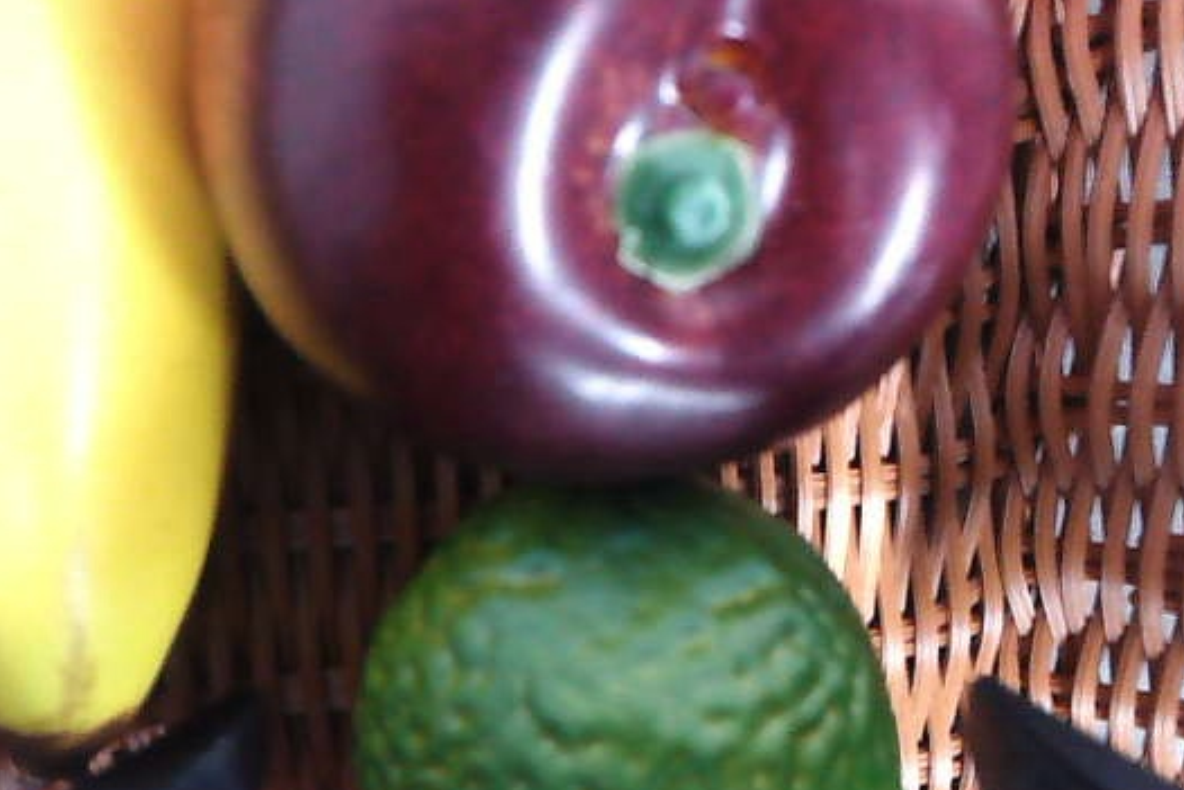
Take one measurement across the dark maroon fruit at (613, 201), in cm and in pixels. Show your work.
Physical size ≈ 6.5 cm
Endpoints: (219, 201), (991, 201)
Size in the image = 991 - 219 = 772 px
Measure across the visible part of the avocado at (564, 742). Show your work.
Physical size ≈ 5.3 cm
Endpoints: (356, 742), (897, 742)
Size in the image = 897 - 356 = 541 px
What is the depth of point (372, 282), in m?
0.080
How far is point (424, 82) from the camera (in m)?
0.074
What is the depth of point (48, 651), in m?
0.099
